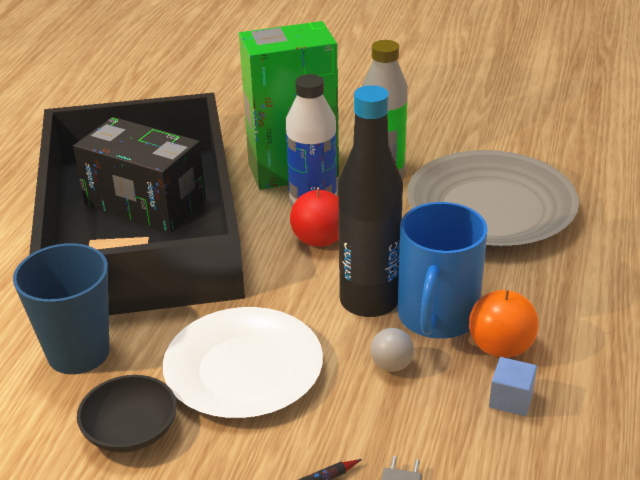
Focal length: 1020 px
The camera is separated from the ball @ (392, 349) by 91.1 cm.
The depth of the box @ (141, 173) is 108.3 cm.
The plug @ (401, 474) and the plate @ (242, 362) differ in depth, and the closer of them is the plug.
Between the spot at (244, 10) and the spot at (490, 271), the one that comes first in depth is the spot at (490, 271).
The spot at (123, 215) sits 113.6 cm from the camera.
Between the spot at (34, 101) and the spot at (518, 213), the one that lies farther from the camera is the spot at (34, 101).
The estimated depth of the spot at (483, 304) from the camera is 92.8 cm.
